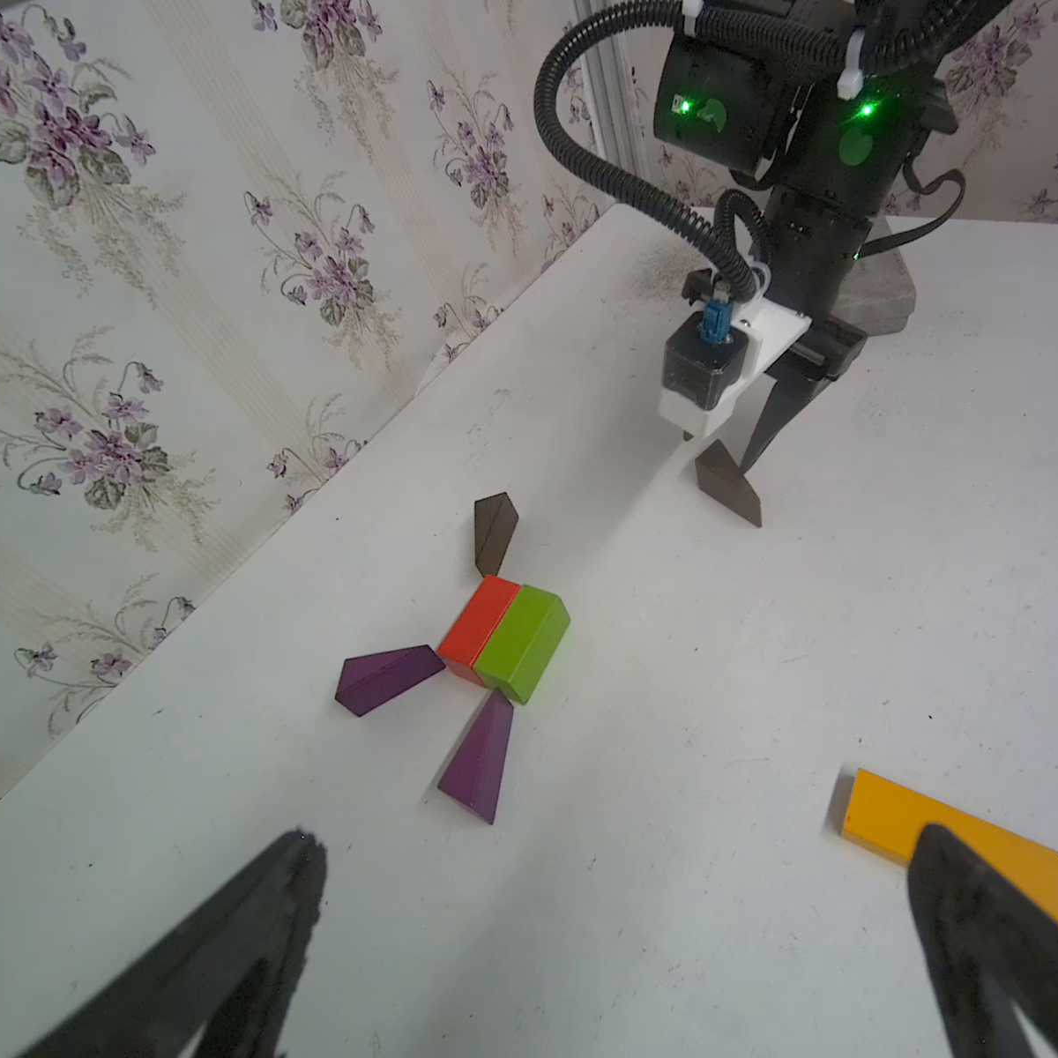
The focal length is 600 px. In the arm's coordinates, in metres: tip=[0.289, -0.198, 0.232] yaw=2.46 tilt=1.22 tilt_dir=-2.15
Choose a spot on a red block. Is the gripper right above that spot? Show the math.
Red block: pixel (463, 644)
Where the gripper would land: (748, 1010)
Offset right in the picture ≈ -0.147 m
Offset up in the picture ≈ 0.168 m
Picture right, in the arm's axes = (cos(yaw), sin(yaw)) = (cos(2.46), sin(2.46)) = (-0.777, 0.630)
Picture up, in the arm's axes = (-sin(yaw), cos(yaw)) = (-0.630, -0.777)
Move = offset right × picture right + offset up × picture up = -0.147 × (-0.777, 0.630) + 0.168 × (-0.630, -0.777) = (0.008, -0.223) m
Target = tip + move = (0.289, -0.198) + (0.008, -0.223) = (0.297, -0.421) m
Distance to move = √(0.008² + (-0.223)²) = 0.223 m
Lined up (within 0.02 m)? 0.223 ≥ 0.02, so no
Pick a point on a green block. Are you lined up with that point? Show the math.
Green block: pixel (516, 655)
Where the gripper would land: (748, 1010)
Offset right in the picture ≈ -0.111 m
Offset up in the picture ≈ 0.157 m
Picture right, in the arm's axes = (cos(yaw), sin(yaw)) = (cos(2.46), sin(2.46)) = (-0.777, 0.630)
Picture up, in the arm's axes = (-sin(yaw), cos(yaw)) = (-0.630, -0.777)
Move = offset right × picture right + offset up × picture up = -0.111 × (-0.777, 0.630) + 0.157 × (-0.630, -0.777) = (-0.013, -0.192) m
Target = tip + move = (0.289, -0.198) + (-0.013, -0.192) = (0.276, -0.390) m
Distance to move = √((-0.013)² + (-0.192)²) = 0.192 m
Lined up (within 0.02 m)? 0.192 ≥ 0.02, so no
